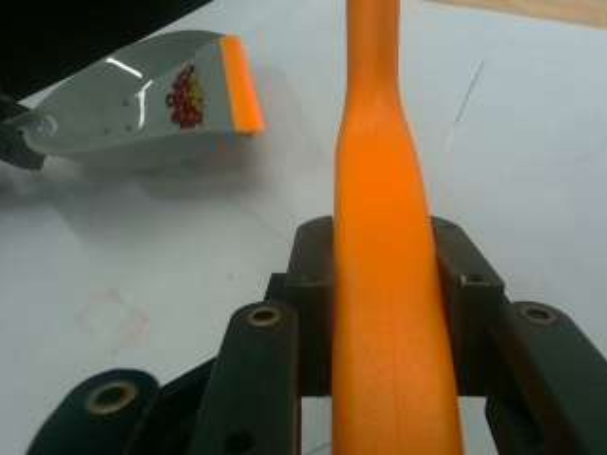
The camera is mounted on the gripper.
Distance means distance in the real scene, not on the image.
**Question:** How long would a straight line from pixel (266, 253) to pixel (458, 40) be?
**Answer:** 10.1 inches.

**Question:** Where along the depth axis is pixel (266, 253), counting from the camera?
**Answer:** 9.6 inches.

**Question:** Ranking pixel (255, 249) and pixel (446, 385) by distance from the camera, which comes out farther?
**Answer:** Pixel (255, 249).

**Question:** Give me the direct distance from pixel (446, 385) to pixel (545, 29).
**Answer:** 14.5 inches.

